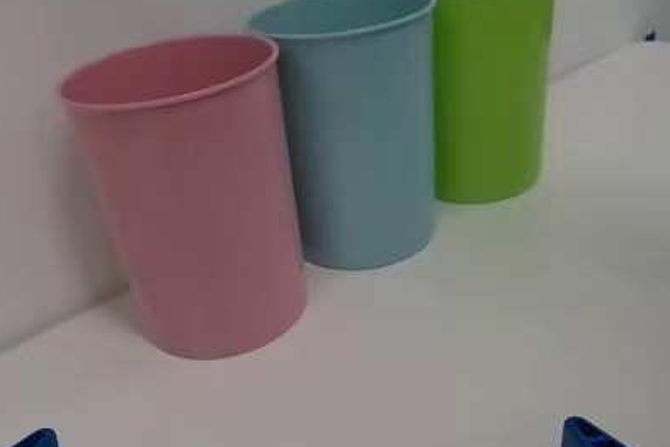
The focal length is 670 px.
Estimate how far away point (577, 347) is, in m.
0.508
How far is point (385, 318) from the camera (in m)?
0.569
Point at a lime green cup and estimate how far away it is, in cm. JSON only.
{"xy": [490, 31], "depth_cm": 60.6}
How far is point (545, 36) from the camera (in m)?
0.638
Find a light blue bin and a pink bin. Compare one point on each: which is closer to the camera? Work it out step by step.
Light blue bin: pixel (357, 87), depth ≈ 53.3 cm
Pink bin: pixel (193, 174), depth ≈ 46.1 cm
Depths: 46.1 < 53.3
Answer: pink bin
